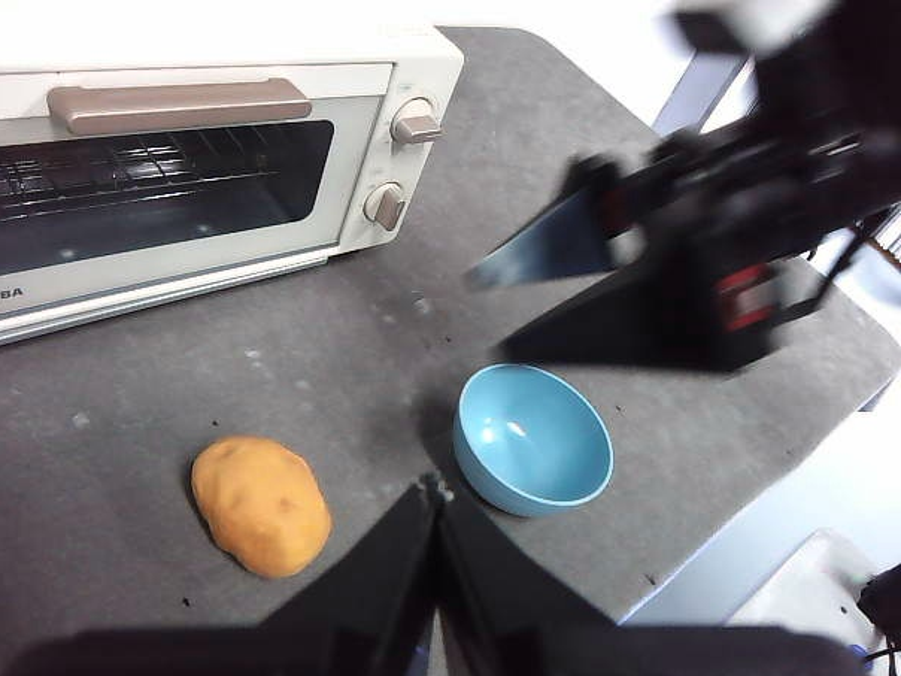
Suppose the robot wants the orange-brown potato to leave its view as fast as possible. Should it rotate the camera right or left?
right
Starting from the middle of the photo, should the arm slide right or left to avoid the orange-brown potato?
right
